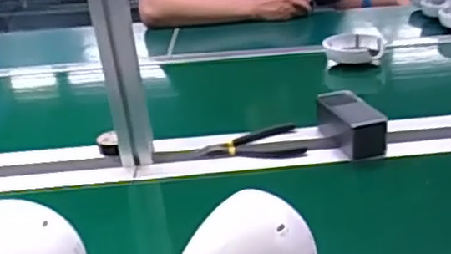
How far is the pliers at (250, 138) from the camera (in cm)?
88.1
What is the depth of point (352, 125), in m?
0.838
